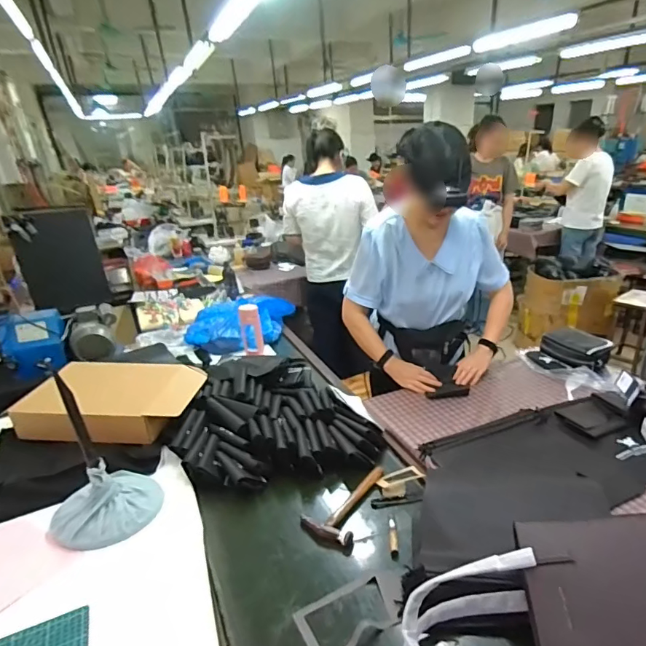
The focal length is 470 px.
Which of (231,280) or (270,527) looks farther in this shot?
(231,280)

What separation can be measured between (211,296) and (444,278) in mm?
1336

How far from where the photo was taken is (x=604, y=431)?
3.478 feet

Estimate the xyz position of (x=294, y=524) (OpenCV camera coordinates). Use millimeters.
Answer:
(-58, 431, 955)

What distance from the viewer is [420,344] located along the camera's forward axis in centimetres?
144.0

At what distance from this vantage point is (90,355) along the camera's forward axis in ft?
5.31

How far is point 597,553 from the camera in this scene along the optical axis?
1.933 ft

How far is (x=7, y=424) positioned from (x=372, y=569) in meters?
1.01

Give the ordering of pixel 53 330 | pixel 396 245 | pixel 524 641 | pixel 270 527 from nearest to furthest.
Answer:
pixel 524 641 < pixel 270 527 < pixel 396 245 < pixel 53 330

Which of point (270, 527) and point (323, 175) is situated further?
point (323, 175)

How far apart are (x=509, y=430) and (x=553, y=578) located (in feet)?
1.65

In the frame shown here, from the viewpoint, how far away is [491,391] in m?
1.32

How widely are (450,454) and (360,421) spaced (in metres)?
0.25

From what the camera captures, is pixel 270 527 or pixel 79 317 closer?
pixel 270 527

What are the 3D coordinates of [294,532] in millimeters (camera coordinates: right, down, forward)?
(-57, 440, 933)

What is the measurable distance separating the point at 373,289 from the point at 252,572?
860mm

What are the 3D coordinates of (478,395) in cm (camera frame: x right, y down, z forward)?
(45.7, 21.5, 129.7)

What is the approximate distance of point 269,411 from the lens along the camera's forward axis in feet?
4.09

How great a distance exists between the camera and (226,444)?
115.5cm

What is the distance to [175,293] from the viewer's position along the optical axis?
2359 mm

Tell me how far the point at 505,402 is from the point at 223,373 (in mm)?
849

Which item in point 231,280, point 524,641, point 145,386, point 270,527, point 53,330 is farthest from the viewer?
point 231,280

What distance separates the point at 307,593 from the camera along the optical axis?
2.575 ft
